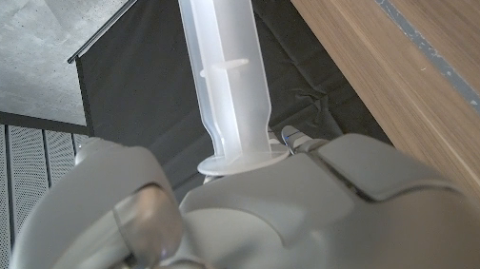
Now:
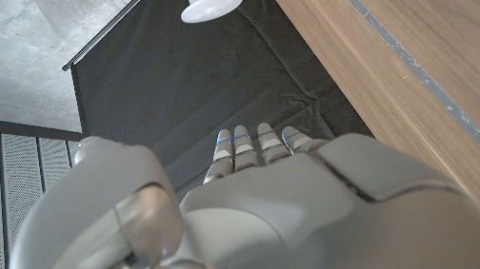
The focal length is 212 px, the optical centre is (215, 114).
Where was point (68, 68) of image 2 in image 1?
[73, 61]
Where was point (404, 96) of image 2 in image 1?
[421, 90]
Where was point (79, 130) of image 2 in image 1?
[84, 124]
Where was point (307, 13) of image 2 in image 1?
[317, 4]
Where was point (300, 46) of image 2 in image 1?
[308, 38]
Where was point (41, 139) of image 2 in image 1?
[47, 131]
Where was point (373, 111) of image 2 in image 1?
[386, 107]
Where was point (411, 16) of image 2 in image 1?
[435, 1]
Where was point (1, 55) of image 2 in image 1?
[7, 47]
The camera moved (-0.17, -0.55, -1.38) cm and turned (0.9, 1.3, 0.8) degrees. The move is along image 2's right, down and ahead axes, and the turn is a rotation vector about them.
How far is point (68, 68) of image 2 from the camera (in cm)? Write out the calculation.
Same point in image 1: (73, 61)
Lens distortion: small
Without the rotation = (73, 61) rotated by (-0.9, -1.3, -0.8) degrees = (66, 66)
Parallax in x = 66 - 68 = -2 px, too small to triangulate
Depth by eye ≈ 105.9 cm
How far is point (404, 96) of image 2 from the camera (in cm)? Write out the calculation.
Same point in image 1: (421, 90)
Lens distortion: small
Without the rotation = (421, 90) rotated by (-0.9, -1.3, -0.8) degrees = (411, 91)
Parallax in x = 411 - 404 = 7 px, too small to triangulate
Depth by eye ≈ 32.5 cm
